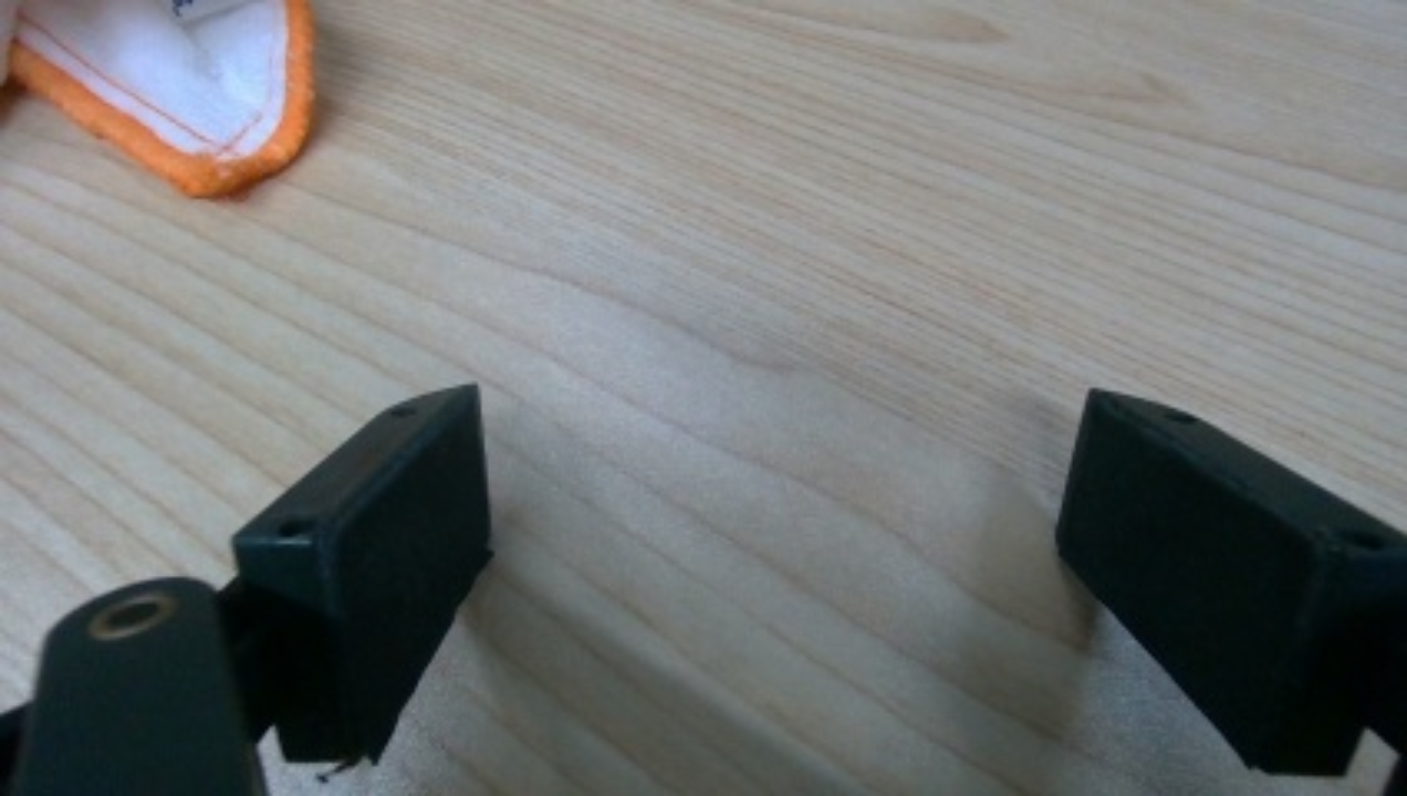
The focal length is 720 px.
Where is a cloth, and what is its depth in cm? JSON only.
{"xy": [187, 87], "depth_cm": 13.6}
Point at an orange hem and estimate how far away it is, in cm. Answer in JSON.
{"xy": [207, 177], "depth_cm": 12.8}
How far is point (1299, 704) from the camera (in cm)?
6.2
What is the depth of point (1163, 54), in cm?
14.8
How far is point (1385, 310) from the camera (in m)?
0.119
